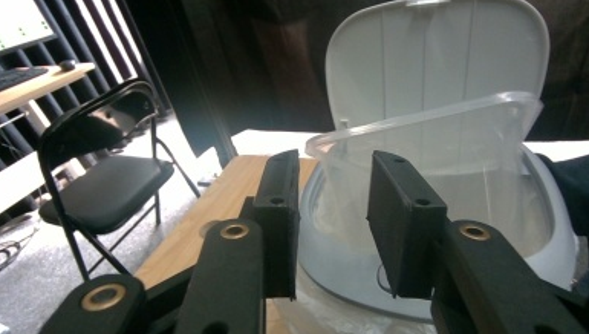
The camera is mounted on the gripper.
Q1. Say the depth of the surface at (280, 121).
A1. about 1770 millimetres

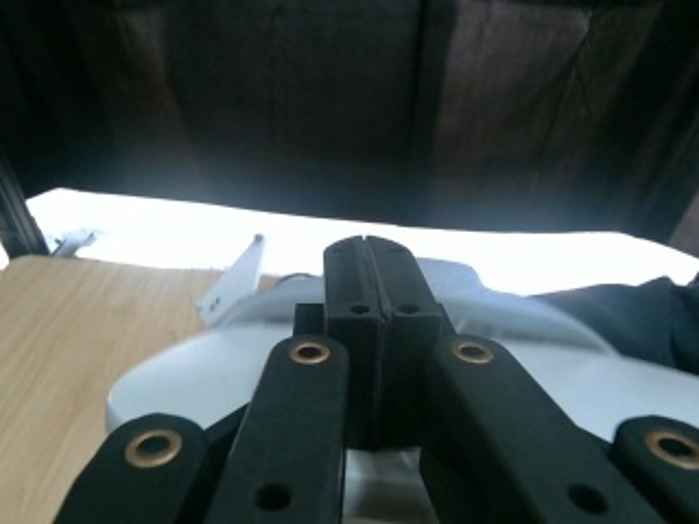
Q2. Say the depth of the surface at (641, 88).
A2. about 1177 millimetres

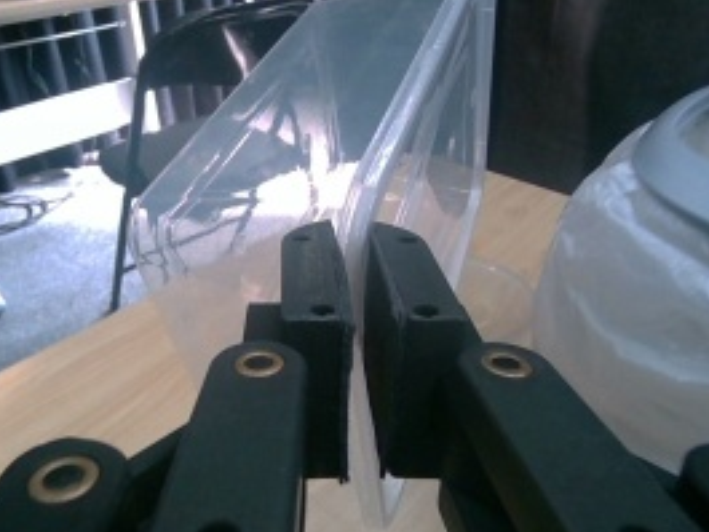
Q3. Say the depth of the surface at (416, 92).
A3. about 135 millimetres

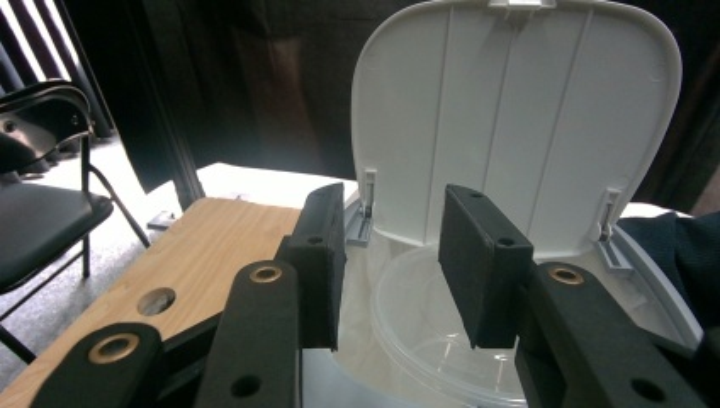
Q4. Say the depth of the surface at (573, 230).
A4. about 230 millimetres

